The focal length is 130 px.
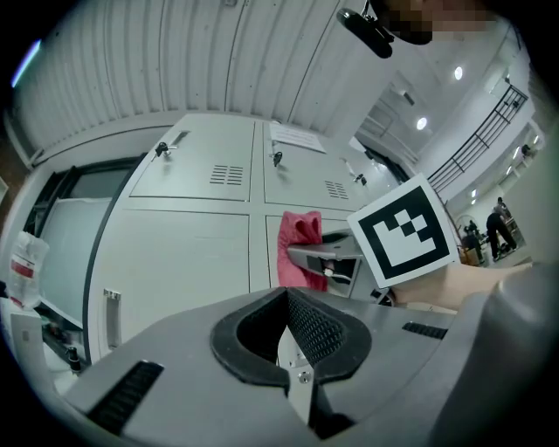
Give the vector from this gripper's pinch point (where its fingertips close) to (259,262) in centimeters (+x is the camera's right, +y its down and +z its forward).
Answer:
(-4.2, 0.9, 8.8)

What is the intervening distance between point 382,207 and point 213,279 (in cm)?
20.9

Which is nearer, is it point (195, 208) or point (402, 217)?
point (402, 217)

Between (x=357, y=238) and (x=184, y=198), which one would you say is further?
(x=184, y=198)

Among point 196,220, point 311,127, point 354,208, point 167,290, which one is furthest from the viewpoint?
point 311,127

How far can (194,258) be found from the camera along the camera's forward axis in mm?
171

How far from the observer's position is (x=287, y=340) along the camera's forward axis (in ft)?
0.492

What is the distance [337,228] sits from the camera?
0.281 meters

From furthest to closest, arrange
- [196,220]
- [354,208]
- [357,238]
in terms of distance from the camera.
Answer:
[354,208]
[196,220]
[357,238]

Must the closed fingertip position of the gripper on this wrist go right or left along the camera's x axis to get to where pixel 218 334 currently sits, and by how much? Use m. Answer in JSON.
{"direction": "left", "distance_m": 0.035}

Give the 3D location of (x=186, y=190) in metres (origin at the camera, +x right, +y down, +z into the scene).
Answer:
(-0.185, -0.061, 0.221)

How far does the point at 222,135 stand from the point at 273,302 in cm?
44.9

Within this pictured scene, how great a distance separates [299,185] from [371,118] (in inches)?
197.62

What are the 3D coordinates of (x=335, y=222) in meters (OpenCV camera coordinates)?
(0.123, 0.000, 0.289)

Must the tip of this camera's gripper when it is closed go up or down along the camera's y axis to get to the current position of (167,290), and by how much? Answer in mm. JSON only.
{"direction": "down", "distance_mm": 41}

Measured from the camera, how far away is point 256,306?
0.070 meters

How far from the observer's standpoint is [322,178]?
362 millimetres

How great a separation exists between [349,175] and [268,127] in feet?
1.182

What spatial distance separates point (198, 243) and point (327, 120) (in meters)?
1.827

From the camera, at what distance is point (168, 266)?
15.2 cm

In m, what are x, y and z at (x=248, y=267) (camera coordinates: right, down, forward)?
(-0.050, 0.069, 0.190)

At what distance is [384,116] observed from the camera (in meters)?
2.913

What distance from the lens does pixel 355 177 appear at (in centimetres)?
43.3

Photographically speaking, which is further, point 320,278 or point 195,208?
point 195,208

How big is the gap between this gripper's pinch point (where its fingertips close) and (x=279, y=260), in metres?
0.095

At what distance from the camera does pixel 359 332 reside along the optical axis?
0.042 metres

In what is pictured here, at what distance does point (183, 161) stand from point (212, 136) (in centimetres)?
13.7
